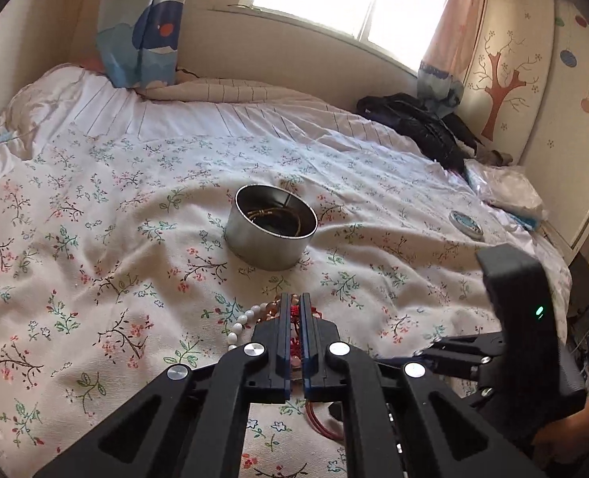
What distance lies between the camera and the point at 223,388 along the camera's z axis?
0.058 metres

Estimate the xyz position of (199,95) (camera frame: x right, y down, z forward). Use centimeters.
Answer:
(-33.4, -50.8, 71.5)

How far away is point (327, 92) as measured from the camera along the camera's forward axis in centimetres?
107.6

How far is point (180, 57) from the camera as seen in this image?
752mm

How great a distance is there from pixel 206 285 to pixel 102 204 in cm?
21.6

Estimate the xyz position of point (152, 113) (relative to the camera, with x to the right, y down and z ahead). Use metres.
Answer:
(-0.422, -0.379, 0.577)

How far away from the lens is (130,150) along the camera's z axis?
1.190 ft

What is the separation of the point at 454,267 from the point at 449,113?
139.0cm

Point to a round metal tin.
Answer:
(270, 231)

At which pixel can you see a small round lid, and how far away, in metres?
(466, 225), 0.472 metres

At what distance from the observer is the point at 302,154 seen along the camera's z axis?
0.523 meters

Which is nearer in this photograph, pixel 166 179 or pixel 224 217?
pixel 224 217

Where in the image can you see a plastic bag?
[504,187]

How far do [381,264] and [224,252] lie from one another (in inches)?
7.88

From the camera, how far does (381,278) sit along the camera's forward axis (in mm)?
292

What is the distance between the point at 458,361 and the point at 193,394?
16.9cm

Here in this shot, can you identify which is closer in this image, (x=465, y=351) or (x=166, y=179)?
(x=465, y=351)

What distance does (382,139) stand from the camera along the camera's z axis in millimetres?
844

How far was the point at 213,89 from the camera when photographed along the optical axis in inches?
28.94

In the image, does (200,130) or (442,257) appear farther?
(200,130)
